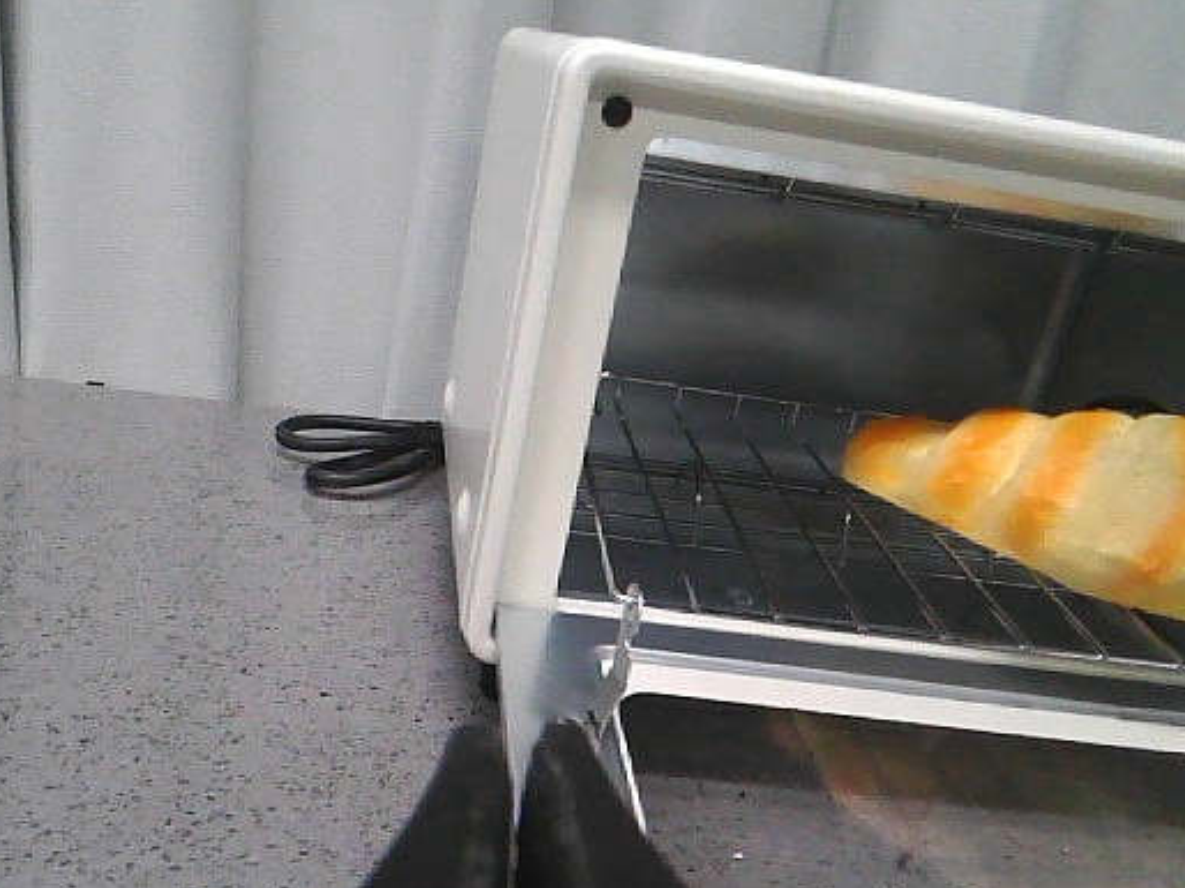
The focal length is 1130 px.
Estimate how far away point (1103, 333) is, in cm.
52.2
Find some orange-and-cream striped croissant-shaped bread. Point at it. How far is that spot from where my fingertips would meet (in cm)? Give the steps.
Where the fingertips would meet: pixel (518, 808), depth ≈ 11.6 cm
Orange-and-cream striped croissant-shaped bread: pixel (1133, 508), depth ≈ 32.8 cm
Ahead = object depth − fingertip depth = 32.8 − 11.6 = 21.2 cm
Right of the fingertips ≈ 17.5 cm
Down from the fingertips ≈ -2.6 cm
Total distance = √(ahead² + right² + down²) = √(21.2² + 17.5² + (-2.6)²) = 27.6 cm
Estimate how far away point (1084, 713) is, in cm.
35.6
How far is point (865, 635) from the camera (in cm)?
36.9
